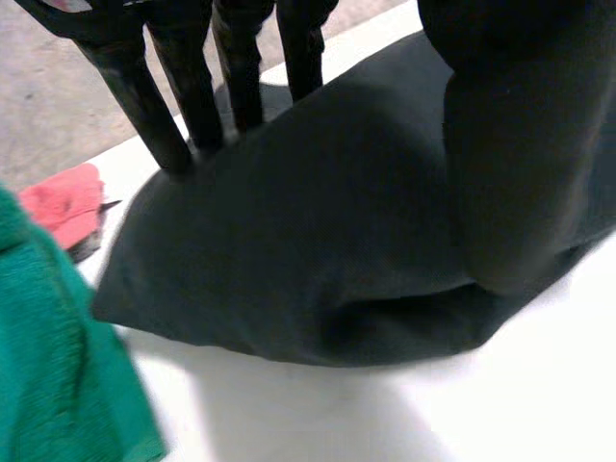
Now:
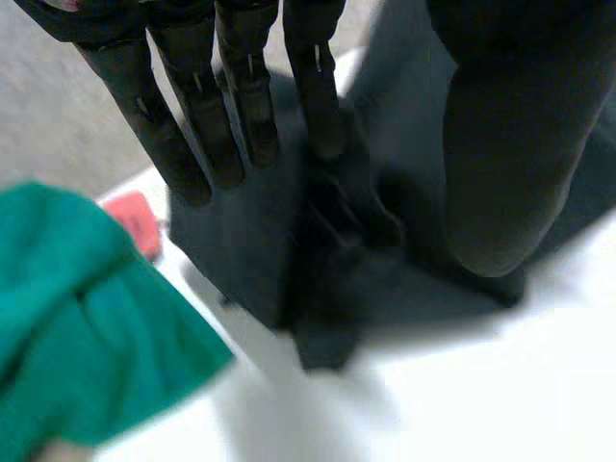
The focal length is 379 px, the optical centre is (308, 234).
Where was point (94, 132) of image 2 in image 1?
[47, 92]
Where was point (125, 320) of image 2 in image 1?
out of view
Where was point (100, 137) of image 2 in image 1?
[55, 99]
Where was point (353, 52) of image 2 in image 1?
[374, 20]
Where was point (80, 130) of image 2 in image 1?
[27, 88]
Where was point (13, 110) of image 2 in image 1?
out of view
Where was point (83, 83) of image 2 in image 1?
[30, 25]
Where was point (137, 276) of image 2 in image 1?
[14, 277]
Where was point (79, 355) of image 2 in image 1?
out of view
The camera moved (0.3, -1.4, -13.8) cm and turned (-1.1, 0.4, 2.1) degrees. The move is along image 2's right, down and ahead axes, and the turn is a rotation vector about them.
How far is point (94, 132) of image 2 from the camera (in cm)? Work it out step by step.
Same point in image 1: (47, 92)
Lens distortion: small
Corrected for the turn = (47, 92) rotated by (1.1, -0.4, -2.1) degrees = (36, 93)
Parallax in x = 36 − 94 = -58 px
Pixels from centre = 36 − 308 = -272 px
Depth = (focal length × move right − pixels from centre × move ahead) / parallax = (379 × 0.3 − (-272) × (-13.8)) / (-58) = (113.7 − 3753.6) / (-58) = -3639.9 / (-58) = 62.8 cm
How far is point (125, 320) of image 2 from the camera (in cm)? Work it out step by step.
Same point in image 1: out of view, so can't triangulate
Estimated depth ≈ 29.4 cm
